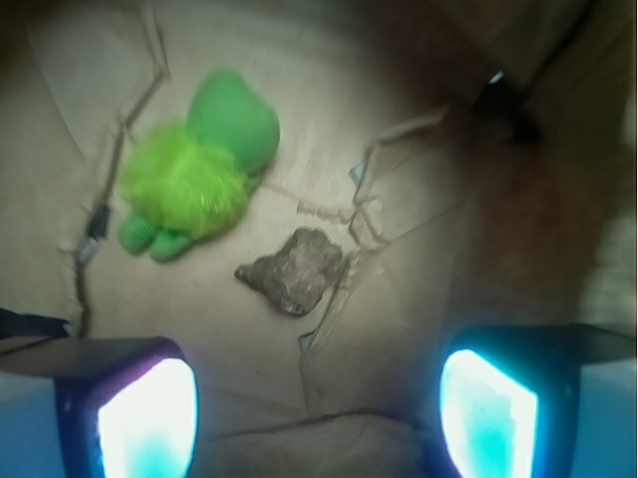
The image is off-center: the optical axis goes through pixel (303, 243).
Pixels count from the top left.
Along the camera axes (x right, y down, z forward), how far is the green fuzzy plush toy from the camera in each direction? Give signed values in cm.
(-3.9, -2.2, 11.2)

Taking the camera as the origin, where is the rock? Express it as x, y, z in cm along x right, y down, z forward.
(-0.3, 1.3, 13.7)

